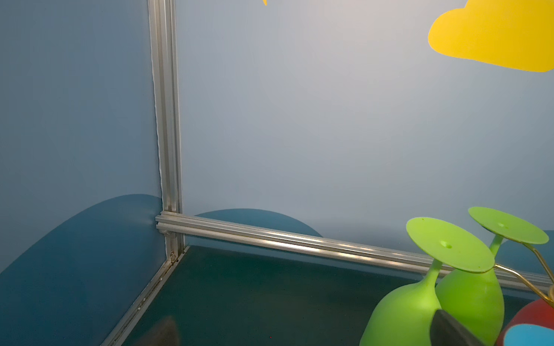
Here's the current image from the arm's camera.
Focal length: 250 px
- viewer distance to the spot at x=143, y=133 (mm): 516
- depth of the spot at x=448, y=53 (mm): 433
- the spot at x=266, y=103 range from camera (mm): 519
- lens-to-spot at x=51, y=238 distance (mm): 365
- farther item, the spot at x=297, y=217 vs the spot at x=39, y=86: spot at x=297, y=217
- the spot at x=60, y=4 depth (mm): 339
